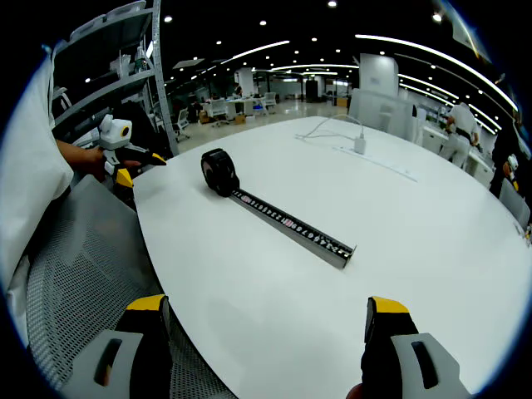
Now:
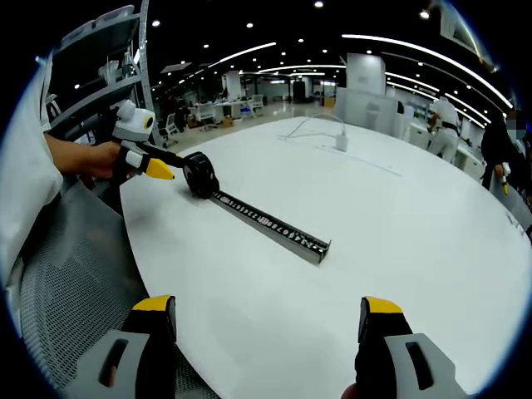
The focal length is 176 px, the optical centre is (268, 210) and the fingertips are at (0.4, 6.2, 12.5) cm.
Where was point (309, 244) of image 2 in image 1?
[334, 249]
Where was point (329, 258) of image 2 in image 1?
[353, 263]
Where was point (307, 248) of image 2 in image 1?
[332, 253]
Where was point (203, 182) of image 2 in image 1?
[222, 180]
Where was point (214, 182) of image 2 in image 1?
[234, 180]
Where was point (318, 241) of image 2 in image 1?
[343, 246]
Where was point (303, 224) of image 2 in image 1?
[327, 228]
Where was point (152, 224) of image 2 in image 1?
[168, 220]
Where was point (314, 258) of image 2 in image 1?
[339, 263]
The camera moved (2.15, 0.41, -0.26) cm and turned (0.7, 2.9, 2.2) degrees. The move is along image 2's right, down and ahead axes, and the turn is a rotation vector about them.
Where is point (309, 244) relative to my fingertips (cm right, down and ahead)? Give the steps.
Same point in image 1: (334, 249)
Lens distortion: too large to triangulate
Depth by eye: about 21.3 cm
Right of the camera: about 5.1 cm
Down from the camera: about 4.3 cm
From the fingertips = (right, down, depth) - fingertips = (5.1, 4.3, 21.3) - (0.4, 6.2, 12.5) = (4.7, -1.9, 8.8) cm
Between the fingers? no
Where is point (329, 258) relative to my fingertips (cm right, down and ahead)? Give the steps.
Same point in image 1: (353, 263)
Lens distortion: too large to triangulate
Depth by eye: about 20.2 cm
Right of the camera: about 7.5 cm
Down from the camera: about 5.9 cm
From the fingertips = (right, down, depth) - fingertips = (7.5, 5.9, 20.2) - (0.4, 6.2, 12.5) = (7.1, -0.3, 7.7) cm
Between the fingers? no
